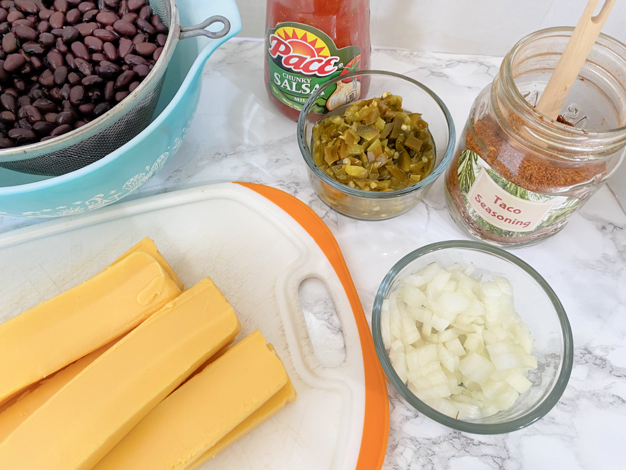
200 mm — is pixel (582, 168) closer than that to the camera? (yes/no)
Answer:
no
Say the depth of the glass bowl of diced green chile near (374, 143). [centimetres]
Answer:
It's about 38.2 cm away.
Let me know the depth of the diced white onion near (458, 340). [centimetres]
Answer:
Around 35.3 cm.
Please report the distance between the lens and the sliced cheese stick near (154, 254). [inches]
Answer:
The depth is 14.7 in.
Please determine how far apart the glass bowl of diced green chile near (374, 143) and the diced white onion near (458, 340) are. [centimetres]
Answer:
They're about 12.8 cm apart.
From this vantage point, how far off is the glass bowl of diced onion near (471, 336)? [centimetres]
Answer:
35.3 cm.
